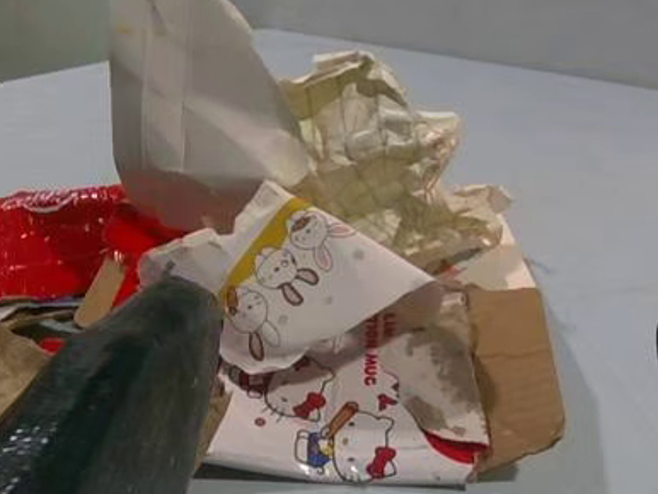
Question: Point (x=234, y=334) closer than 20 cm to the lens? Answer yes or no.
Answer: no

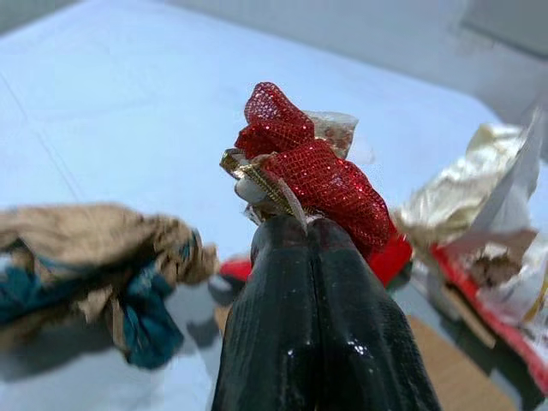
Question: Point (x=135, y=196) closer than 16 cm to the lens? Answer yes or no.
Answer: no

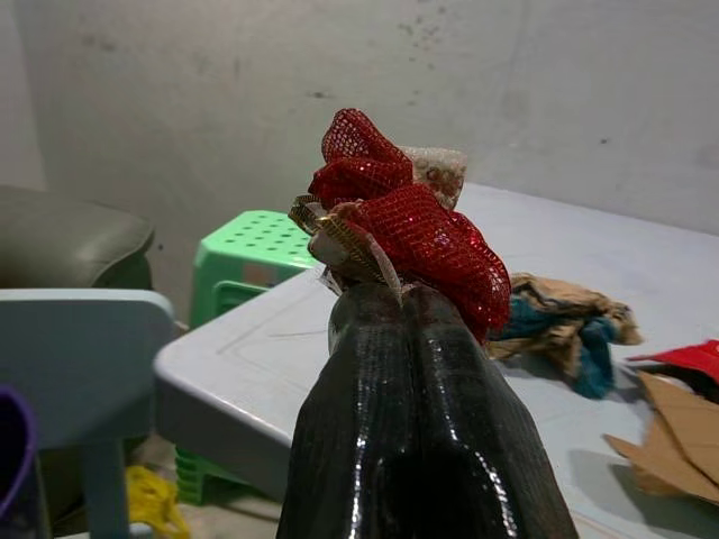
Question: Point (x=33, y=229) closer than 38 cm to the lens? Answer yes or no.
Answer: no

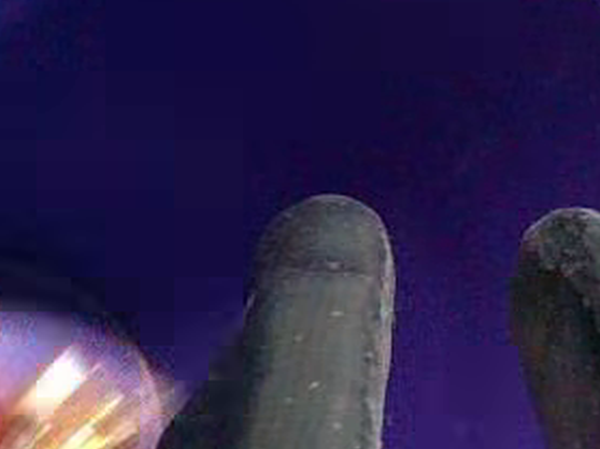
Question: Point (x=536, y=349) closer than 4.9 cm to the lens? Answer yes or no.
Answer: no

